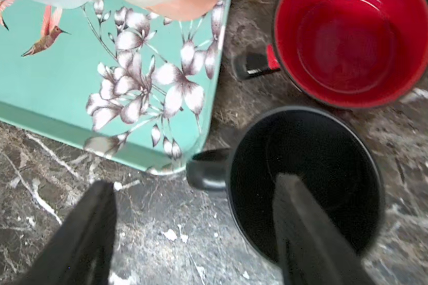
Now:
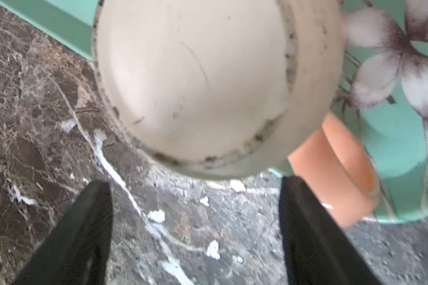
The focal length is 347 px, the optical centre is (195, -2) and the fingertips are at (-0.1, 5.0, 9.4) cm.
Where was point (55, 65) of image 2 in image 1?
[5, 142]
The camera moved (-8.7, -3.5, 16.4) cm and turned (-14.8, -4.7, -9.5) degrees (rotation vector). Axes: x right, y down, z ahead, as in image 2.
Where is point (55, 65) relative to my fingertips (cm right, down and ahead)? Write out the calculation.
Same point in image 1: (5, 142)
Lens distortion: small, but non-square pixels can throw off triangulation
Estimated depth ~ 25.7 cm
Right of the camera ~ -10.4 cm
Down from the camera ~ 4.6 cm
From the fingertips = (right, down, depth) - fingertips = (-10.4, 4.6, 25.7) - (-0.1, 5.0, 9.4) = (-10.3, -0.4, 16.3) cm
Between the fingers? no
